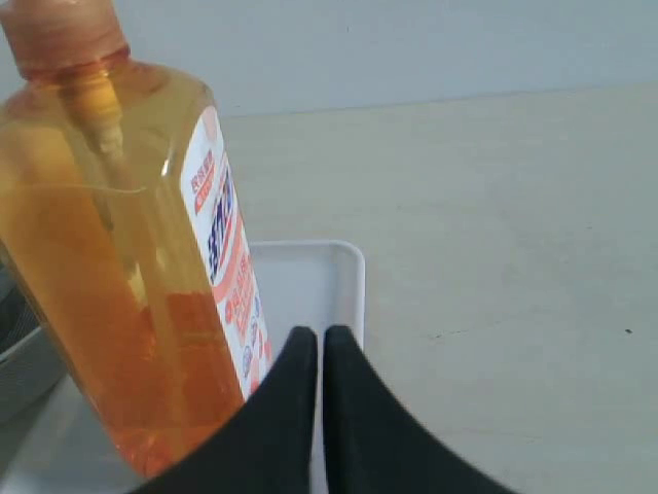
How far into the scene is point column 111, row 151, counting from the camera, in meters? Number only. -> 0.172
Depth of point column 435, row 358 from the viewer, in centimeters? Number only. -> 32.3
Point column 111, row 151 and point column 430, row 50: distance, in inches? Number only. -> 20.0
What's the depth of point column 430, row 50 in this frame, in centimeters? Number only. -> 60.4
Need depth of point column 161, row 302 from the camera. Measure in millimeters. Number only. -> 198
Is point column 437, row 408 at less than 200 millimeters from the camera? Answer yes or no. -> no
